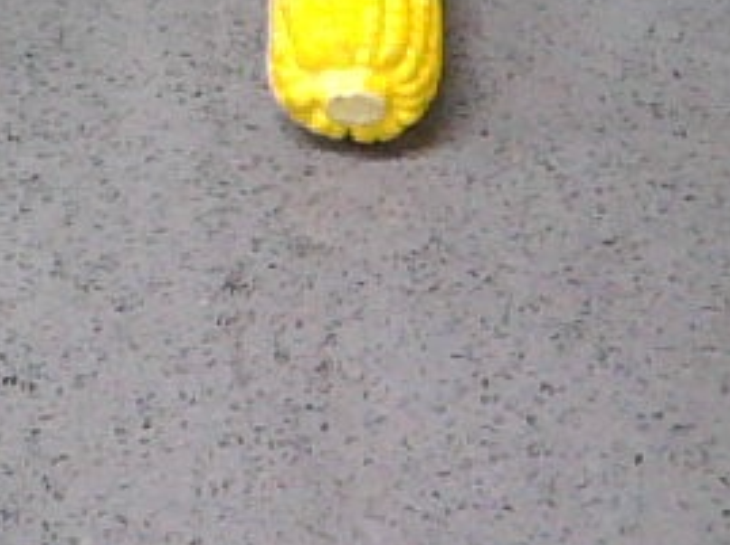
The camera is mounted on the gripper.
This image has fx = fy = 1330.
Pixel 389,367 lies at roughly 0.348 m from the camera.
Measured from the camera, the closer of pixel 625,220 and pixel 530,540 is pixel 530,540.
The photo places pixel 516,361 at a depth of 0.351 m.
Between pixel 267,508 and pixel 280,98, the lens is nearest to pixel 267,508.
Pixel 147,215 has a depth from the camera of 0.377 m.
